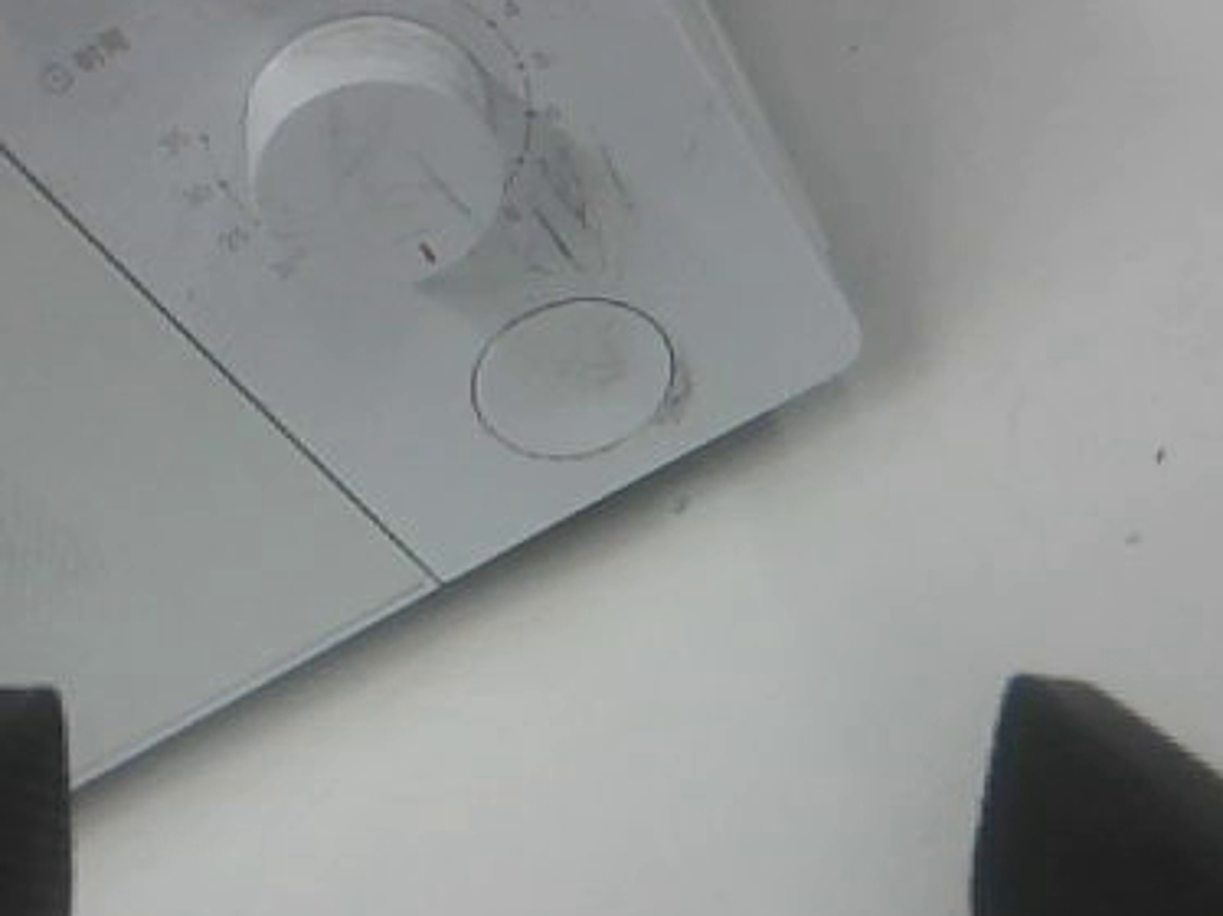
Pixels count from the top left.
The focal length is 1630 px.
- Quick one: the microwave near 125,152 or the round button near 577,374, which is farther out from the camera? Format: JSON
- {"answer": "round button"}
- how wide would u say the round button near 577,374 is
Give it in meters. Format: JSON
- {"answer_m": 0.035}
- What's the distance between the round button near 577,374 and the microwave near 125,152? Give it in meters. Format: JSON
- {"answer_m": 0.085}
